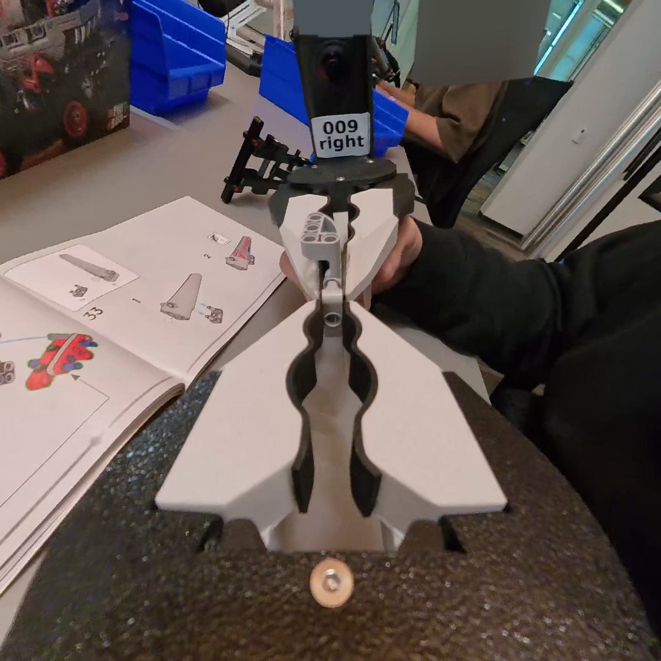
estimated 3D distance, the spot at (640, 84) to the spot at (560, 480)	179.8 inches
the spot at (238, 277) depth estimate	11.4 inches
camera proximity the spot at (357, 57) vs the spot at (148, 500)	The spot at (148, 500)
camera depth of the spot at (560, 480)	2.6 inches
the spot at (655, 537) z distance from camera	8.1 inches
